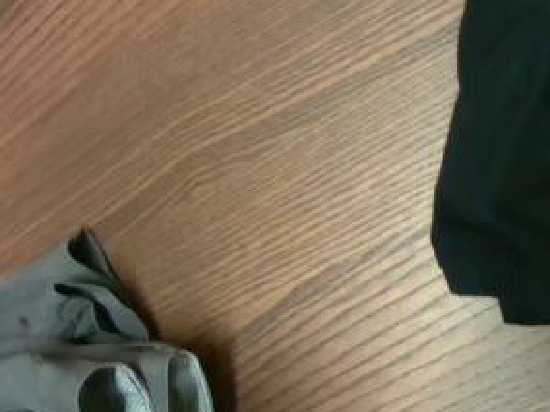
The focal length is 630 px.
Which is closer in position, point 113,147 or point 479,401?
point 479,401

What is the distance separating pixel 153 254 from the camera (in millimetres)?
419

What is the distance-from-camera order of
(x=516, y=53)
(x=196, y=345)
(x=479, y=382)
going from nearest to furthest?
(x=516, y=53) < (x=479, y=382) < (x=196, y=345)

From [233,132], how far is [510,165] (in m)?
0.168

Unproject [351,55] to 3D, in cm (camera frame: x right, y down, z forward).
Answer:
(4.5, -8.5, 36.0)

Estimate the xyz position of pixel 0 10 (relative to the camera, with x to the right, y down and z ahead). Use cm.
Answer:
(-17.9, -12.9, 46.4)

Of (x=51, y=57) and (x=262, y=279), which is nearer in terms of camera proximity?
(x=262, y=279)

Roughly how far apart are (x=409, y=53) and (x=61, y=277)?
0.274 meters

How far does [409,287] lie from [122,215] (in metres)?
0.194

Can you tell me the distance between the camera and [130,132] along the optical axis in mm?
425

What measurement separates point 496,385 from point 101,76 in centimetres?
31.1

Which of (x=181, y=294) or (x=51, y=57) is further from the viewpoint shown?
(x=51, y=57)

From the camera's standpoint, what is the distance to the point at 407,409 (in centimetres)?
34.9

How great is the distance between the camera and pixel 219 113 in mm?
397

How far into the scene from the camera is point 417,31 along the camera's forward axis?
0.344 m

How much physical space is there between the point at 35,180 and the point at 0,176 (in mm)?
30

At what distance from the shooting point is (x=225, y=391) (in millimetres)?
400

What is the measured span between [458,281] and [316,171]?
0.105m

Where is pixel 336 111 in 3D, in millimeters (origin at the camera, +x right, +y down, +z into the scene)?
(36, -54, 365)

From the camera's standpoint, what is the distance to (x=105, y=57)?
431 millimetres

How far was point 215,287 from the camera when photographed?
0.401 meters

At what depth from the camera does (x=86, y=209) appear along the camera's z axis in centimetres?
44.1

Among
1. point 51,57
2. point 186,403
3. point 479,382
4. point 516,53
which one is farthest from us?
point 51,57
